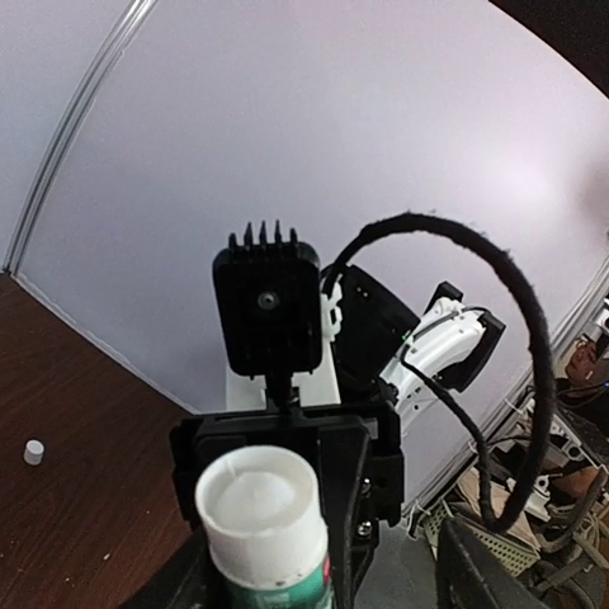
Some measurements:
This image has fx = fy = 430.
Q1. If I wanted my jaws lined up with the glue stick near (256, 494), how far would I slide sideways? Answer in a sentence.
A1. The horizontal offset in the image from the tool tip to the glue stick near (256, 494) is 1.3 centimeters left.

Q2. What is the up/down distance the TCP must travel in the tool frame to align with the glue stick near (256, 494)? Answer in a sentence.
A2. The TCP, moving up or down in the tool frame to center on the glue stick near (256, 494), needs to go 3.2 centimeters up.

